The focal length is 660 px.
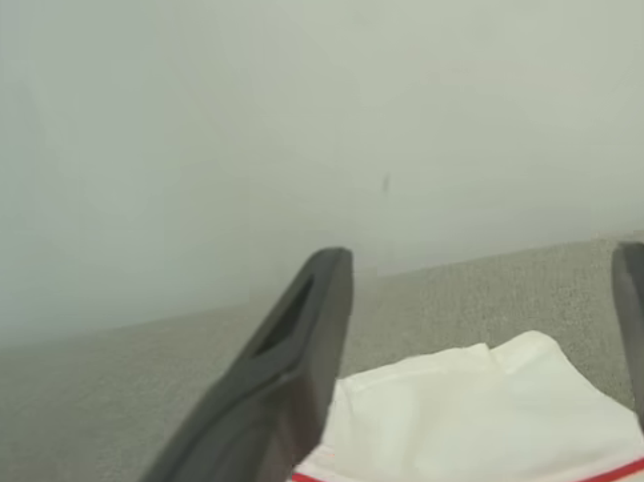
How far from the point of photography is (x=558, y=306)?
0.28m

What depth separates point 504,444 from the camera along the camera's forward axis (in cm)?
21.8

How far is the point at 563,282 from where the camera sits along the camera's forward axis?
299mm

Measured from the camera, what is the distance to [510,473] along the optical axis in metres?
0.21
